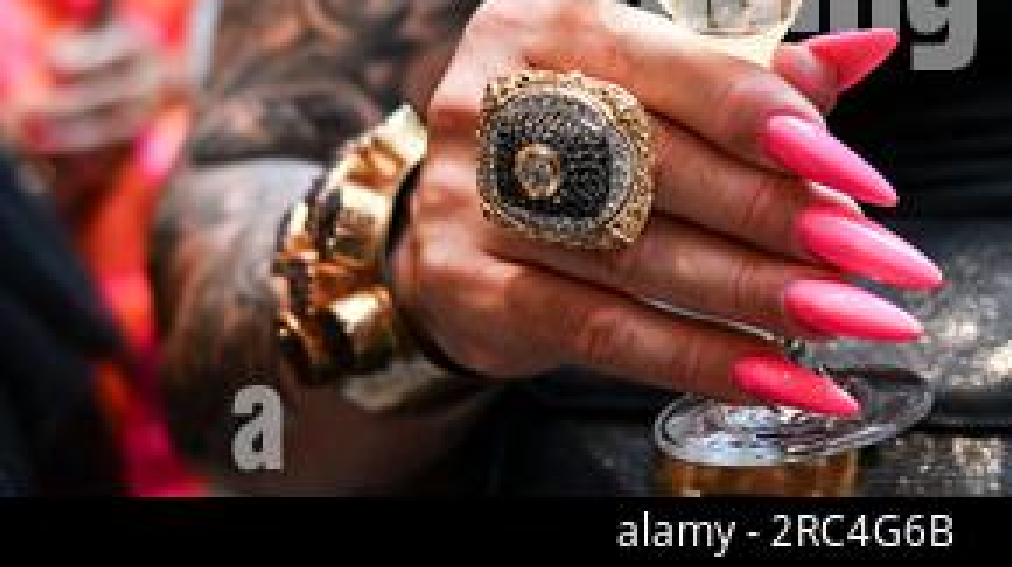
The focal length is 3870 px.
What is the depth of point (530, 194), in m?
0.873
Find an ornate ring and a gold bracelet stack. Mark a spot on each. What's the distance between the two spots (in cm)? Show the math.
Ornate ring: at (565, 159), depth ≈ 86.1 cm
Gold bracelet stack: at (351, 274), depth ≈ 97.7 cm
Difference in the image plane ≈ 6.9 cm
Depth difference = 97.7 - 86.1 = 11.6 cm
Total distance = sqrt(difference in the image plane^2 + depth difference^2) = sqrt(6.9^2 + 11.6^2) = 13.5 cm
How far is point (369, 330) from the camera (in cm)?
97.9
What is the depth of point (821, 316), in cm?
85.4
